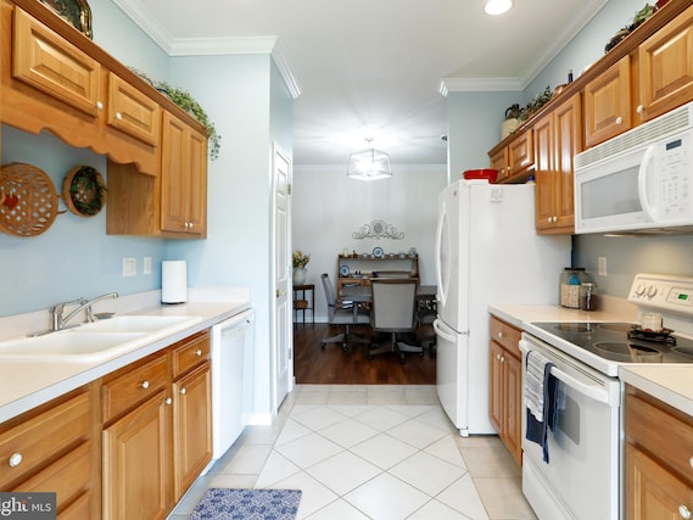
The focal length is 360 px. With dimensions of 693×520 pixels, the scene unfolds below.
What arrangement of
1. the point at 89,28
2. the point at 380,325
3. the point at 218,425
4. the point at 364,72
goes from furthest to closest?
1. the point at 380,325
2. the point at 364,72
3. the point at 218,425
4. the point at 89,28

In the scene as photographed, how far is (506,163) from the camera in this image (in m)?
2.77

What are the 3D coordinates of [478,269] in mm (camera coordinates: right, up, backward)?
(859, -64, -2314)

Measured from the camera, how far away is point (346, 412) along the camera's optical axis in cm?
283

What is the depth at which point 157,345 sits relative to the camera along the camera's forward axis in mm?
1496

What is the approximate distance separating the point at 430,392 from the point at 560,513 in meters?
1.81

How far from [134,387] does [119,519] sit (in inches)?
16.9

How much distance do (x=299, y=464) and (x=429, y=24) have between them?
9.52ft

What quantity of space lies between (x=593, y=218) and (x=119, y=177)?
8.19 ft

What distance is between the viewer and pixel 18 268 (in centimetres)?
157

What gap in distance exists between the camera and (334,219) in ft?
21.6

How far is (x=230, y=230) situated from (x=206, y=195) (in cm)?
30

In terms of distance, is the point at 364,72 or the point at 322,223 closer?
the point at 364,72

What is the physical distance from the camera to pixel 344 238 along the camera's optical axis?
21.5 ft

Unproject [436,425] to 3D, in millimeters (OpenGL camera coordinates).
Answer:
(655, -1194, -2581)

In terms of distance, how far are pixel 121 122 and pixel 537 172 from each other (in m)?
2.34

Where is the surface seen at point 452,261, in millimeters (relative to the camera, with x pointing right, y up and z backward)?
(729, -9, -2443)

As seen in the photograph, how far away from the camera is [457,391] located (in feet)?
7.81

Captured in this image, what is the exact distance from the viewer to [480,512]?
1.70 metres

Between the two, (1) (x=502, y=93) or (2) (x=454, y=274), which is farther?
(1) (x=502, y=93)

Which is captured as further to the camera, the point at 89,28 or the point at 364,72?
the point at 364,72

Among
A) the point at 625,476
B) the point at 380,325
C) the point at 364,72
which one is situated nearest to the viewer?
the point at 625,476

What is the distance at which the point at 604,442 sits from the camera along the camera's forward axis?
1.13 metres
